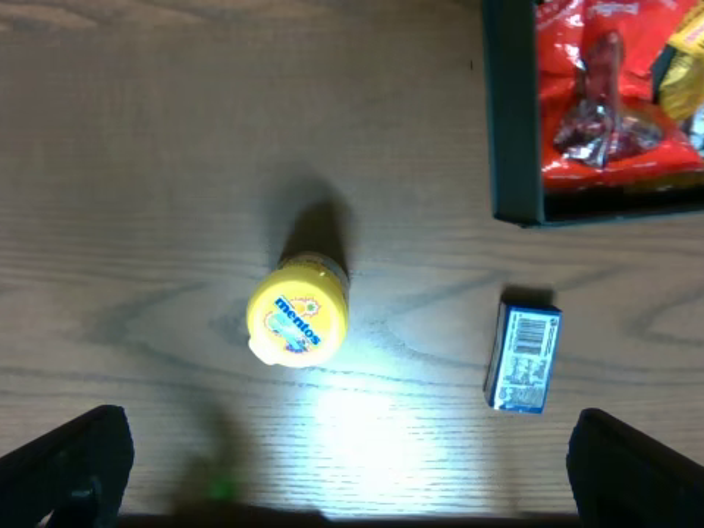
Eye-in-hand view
Q: What is the true 3D distance from point (91, 255) to point (373, 220)?
A: 0.208 metres
Q: What is the distance between the camera and point (398, 194)?
A: 0.338 metres
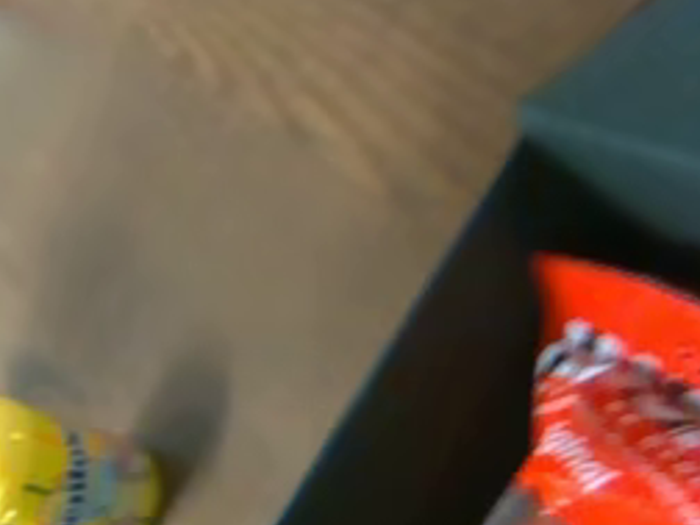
Q: What is the true 3D distance from point (348, 437) to point (554, 276)?
A: 0.071 metres
Q: What is the distance between the camera and point (31, 456)?
A: 0.352 metres
